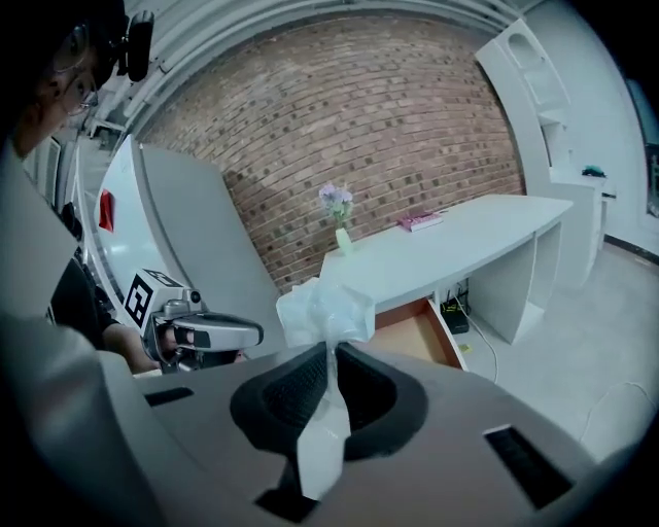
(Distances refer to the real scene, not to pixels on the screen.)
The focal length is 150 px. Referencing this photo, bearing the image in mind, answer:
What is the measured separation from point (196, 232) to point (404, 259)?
798mm

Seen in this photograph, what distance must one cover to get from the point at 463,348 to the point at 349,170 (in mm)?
1262

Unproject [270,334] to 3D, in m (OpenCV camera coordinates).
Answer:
(-0.322, 0.372, 0.734)

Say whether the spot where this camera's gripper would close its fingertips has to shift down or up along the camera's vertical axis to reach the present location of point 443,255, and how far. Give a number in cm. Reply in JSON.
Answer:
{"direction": "up", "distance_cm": 7.4}

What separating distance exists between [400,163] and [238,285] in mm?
1120

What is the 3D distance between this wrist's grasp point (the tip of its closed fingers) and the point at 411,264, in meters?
0.434

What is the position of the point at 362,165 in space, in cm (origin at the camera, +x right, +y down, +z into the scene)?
(18.0, -57.3, 81.5)

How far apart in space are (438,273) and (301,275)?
84.0 centimetres

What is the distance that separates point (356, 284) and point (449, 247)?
1.109 ft

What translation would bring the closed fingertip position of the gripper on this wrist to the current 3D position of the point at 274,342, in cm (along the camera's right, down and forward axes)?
(-29.9, 36.9, 63.5)

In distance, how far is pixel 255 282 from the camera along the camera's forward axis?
0.799 m

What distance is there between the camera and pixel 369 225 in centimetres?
93.5

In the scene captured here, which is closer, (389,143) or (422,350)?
(422,350)

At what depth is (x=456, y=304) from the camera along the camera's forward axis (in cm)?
96.6

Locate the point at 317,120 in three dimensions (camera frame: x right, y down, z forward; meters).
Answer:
(-0.086, -0.835, 0.723)

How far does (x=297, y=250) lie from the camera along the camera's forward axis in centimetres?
98.4

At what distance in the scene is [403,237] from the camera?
695 millimetres

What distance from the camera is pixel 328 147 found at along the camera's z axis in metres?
0.781

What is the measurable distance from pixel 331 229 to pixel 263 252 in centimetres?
48.0

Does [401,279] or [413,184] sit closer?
[401,279]

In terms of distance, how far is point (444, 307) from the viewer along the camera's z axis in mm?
1003

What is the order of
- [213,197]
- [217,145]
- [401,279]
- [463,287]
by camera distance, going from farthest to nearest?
[463,287], [217,145], [213,197], [401,279]

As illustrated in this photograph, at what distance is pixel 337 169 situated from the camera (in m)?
0.824

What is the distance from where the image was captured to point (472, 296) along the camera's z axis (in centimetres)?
89.3

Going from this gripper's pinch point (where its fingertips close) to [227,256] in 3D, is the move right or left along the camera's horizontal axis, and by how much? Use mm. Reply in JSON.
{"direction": "left", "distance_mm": 483}

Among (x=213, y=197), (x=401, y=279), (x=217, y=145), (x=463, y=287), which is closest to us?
(x=401, y=279)

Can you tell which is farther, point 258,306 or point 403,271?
point 258,306
